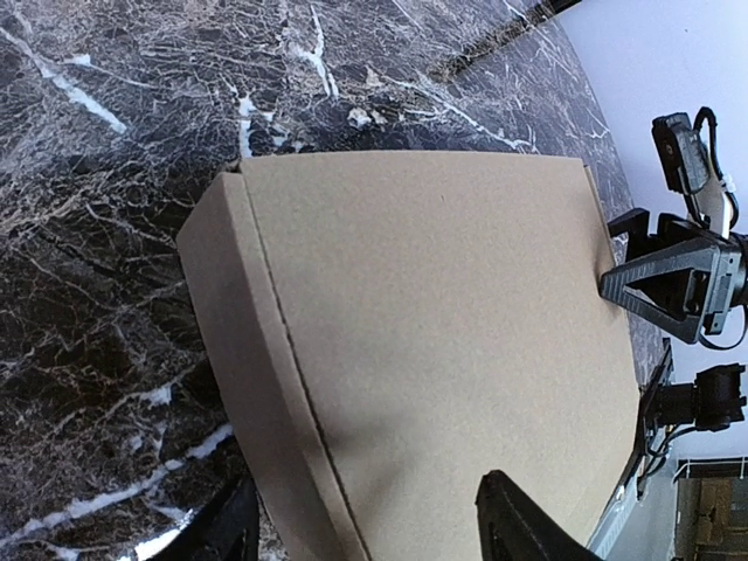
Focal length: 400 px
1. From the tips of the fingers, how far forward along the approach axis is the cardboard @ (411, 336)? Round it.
4 cm
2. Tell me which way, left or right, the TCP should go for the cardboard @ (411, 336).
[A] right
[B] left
[A] right
